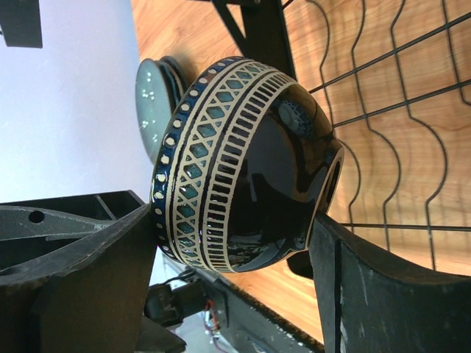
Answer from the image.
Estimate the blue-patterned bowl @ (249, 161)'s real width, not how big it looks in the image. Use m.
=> 0.076
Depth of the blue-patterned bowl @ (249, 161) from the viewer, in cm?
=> 11.9
